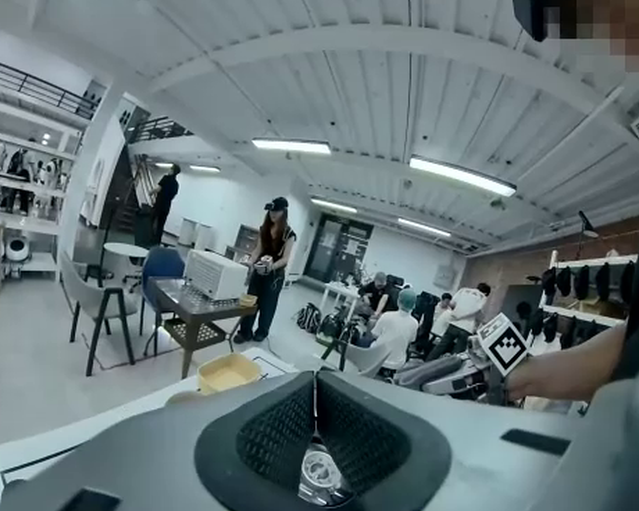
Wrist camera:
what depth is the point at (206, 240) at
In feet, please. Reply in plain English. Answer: The camera is separated from the point at (206, 240) by 18.0 ft.
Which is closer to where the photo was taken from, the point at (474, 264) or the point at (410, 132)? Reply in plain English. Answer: In the depth comparison of the point at (474, 264) and the point at (410, 132), the closer one is the point at (410, 132).
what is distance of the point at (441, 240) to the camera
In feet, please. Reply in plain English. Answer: From the lens, the point at (441, 240) is about 17.8 ft away.
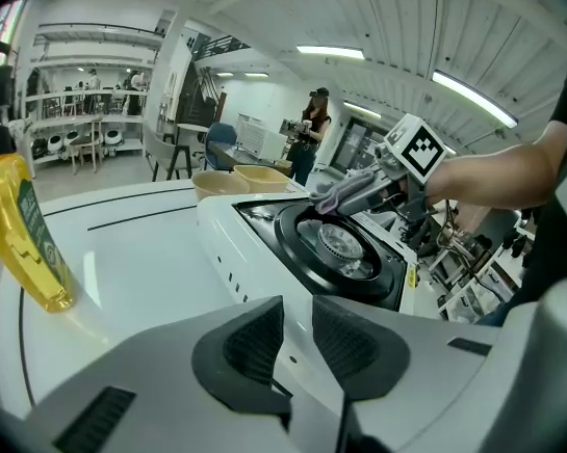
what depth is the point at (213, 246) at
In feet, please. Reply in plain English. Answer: The camera is separated from the point at (213, 246) by 0.5 ft.
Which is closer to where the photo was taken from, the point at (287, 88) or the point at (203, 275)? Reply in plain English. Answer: In the depth comparison of the point at (287, 88) and the point at (203, 275), the closer one is the point at (203, 275).
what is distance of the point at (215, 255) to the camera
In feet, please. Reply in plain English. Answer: From the lens, the point at (215, 255) is about 0.5 ft away.
